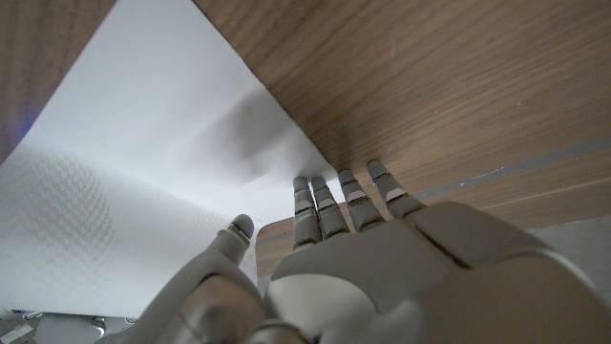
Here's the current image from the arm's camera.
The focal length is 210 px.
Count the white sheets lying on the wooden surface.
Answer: There is one white sheet.
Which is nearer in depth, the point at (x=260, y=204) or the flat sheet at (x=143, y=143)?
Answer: the flat sheet at (x=143, y=143)
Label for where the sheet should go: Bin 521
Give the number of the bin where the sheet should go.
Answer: The sheet should go in bin 521.
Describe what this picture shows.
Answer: A grey robotic hand with pale bands on its fingers reaches over a brown wood-grain surface where a large white sheet lies.
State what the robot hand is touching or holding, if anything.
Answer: The robot hand's fingertips are at the edge of a white sheet on a wooden surface.
